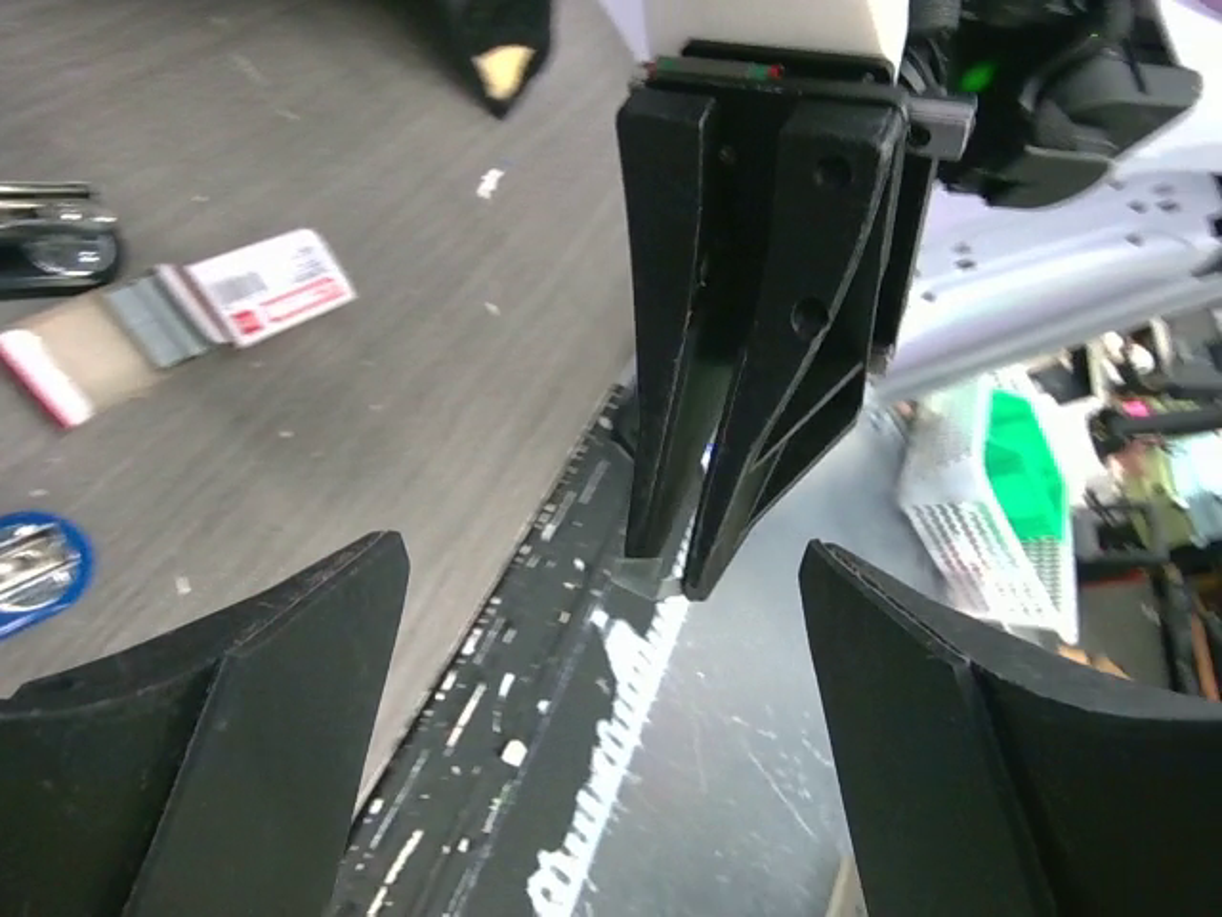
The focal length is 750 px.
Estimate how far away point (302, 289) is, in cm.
34.7
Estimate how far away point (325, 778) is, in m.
0.107
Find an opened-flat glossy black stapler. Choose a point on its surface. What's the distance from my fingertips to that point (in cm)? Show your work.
Where the fingertips would meet: at (600, 546), depth ≈ 14.9 cm
Opened-flat glossy black stapler: at (62, 247), depth ≈ 27.5 cm
Forward = object depth - fingertip depth = 27.5 - 14.9 = 12.6 cm
Right of the fingertips ≈ -20.2 cm
Down from the fingertips ≈ -9.6 cm
Total distance = sqrt(forward^2 + right^2 + down^2) = sqrt(12.6^2 + (-20.2)^2 + (-9.6)^2) = 25.7 cm
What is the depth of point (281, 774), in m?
0.093
